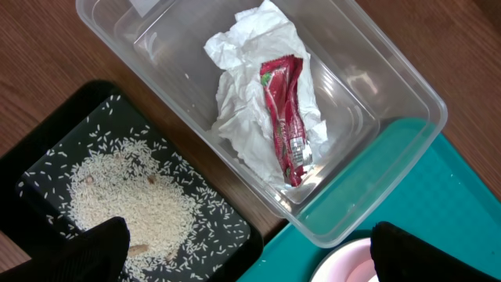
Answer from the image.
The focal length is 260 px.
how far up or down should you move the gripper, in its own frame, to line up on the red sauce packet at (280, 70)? Up 0.021m.
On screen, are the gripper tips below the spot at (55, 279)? Nope.
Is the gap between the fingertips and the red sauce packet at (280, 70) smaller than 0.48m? Yep.
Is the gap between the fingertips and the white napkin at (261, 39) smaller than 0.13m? Nope.
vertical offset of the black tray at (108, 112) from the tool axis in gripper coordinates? Down 0.030m.
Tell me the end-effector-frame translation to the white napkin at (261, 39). Right 0.012m, up 0.050m, forward 0.240m.
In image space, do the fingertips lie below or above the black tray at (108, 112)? Below.
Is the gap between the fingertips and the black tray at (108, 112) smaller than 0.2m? Nope.
